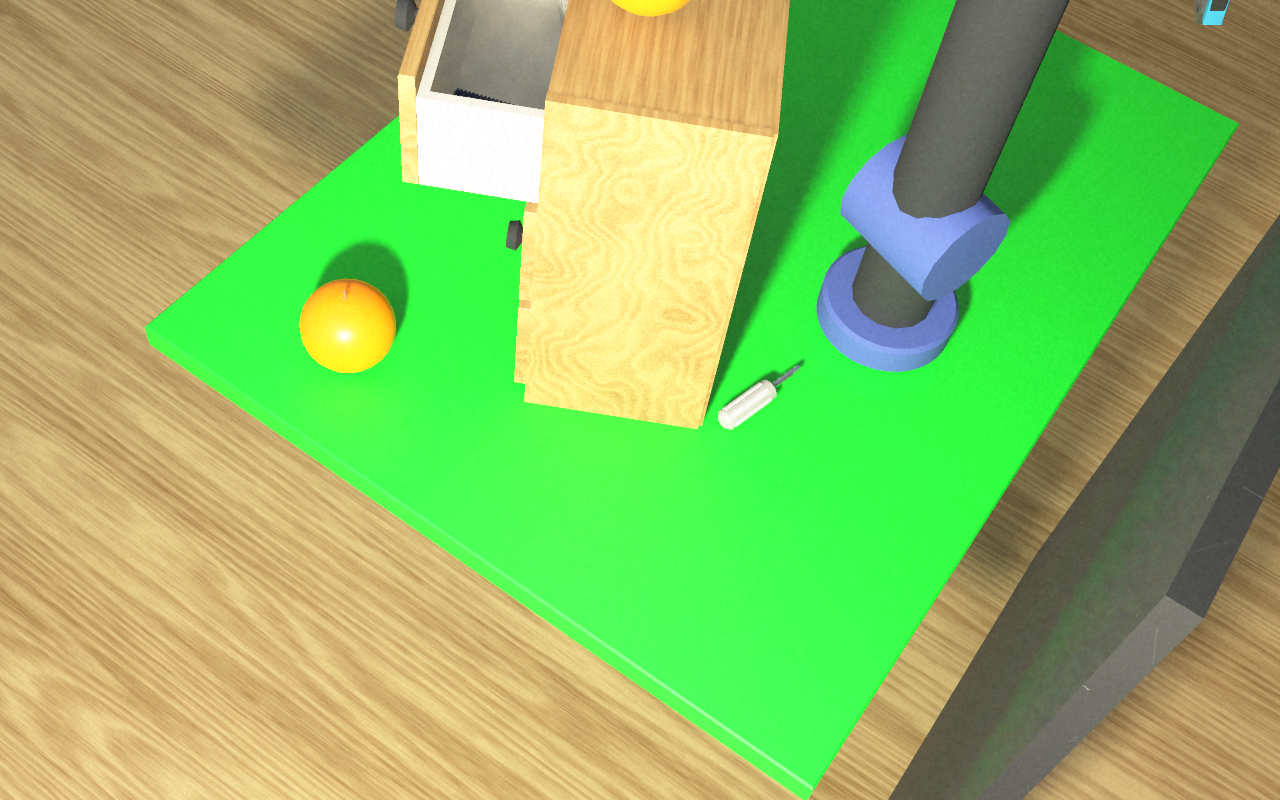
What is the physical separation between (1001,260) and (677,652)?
1.802 feet

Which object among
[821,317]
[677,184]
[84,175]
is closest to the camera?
[677,184]

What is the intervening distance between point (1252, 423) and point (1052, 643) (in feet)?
1.220

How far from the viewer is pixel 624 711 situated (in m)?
2.087

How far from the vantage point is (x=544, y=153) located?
1.001 meters

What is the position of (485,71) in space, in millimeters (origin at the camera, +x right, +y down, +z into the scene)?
(-123, -262, 1134)

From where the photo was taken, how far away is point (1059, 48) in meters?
1.606

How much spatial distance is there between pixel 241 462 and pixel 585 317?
4.132 ft

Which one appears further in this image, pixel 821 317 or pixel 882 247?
pixel 821 317

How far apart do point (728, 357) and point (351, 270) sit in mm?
360

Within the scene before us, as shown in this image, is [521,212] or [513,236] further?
[521,212]

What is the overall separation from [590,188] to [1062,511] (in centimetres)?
156.8

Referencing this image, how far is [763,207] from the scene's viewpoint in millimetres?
1421

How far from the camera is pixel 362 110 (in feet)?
8.880

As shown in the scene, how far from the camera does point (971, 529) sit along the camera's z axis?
4.054 feet

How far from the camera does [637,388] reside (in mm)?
1223

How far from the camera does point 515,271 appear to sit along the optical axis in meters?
1.342

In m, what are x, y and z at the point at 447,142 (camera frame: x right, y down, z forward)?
(-0.139, -0.186, 1.024)

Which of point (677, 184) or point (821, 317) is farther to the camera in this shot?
point (821, 317)

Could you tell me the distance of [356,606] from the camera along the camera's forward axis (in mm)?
2135

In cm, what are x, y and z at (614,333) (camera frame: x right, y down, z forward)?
(-2.1, -5.4, 116.3)

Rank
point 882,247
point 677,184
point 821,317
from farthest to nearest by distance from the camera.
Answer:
point 821,317, point 882,247, point 677,184

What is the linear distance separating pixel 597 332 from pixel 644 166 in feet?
0.659
